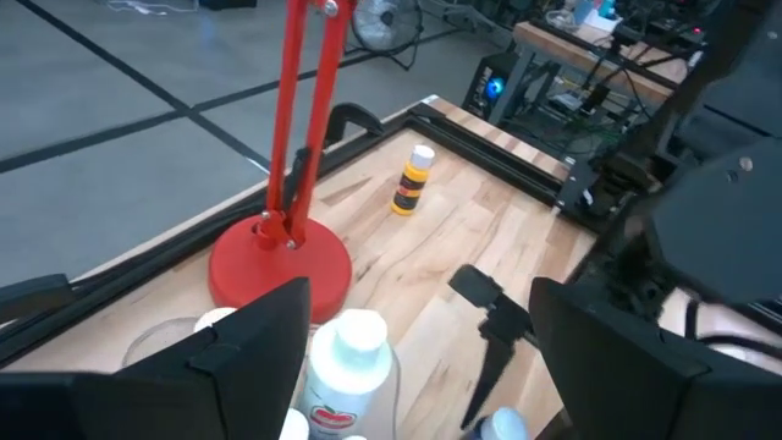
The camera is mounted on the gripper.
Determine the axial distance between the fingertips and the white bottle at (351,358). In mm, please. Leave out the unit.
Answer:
79
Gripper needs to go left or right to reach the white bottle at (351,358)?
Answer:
left
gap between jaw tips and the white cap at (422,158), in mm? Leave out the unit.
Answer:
412
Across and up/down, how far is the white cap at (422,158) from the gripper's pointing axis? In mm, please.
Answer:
25 to the right / 39 down
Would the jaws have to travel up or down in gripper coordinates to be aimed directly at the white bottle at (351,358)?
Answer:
down
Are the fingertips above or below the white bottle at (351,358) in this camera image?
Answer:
above
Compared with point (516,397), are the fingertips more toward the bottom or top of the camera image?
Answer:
top
